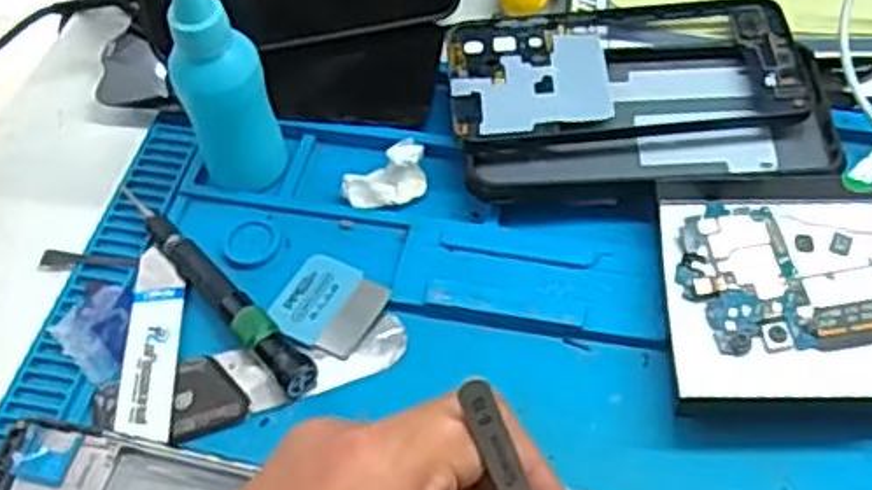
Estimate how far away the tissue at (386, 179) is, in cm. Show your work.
Edges: (340, 192), (424, 150)
Real size across the view ~ 4.1 cm
Apparent size = sqrt((424 - 340)**2 + (192 - 150)**2) = 94 px
Focal length ~ 1000 px
Depth = focal length * real size / apparent size = 1000 * 4.1 / 94 = 43.6 cm
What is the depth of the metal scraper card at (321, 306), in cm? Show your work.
Edges: (289, 280), (369, 331)
Real size across the view ~ 3.8 cm
Apparent size = sqrt((369 - 289)**2 + (331 - 280)**2) = 95 px
Depth = focal length * real size / apparent size = 1000 * 3.8 / 95 = 40.0 cm
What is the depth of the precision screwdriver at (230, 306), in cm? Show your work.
Edges: (128, 188), (310, 391)
Real size across the view ~ 11.1 cm
Apparent size = sqrt((310 - 128)**2 + (391 - 188)**2) = 273 px
Depth = focal length * real size / apparent size = 1000 * 11.1 / 273 = 40.7 cm
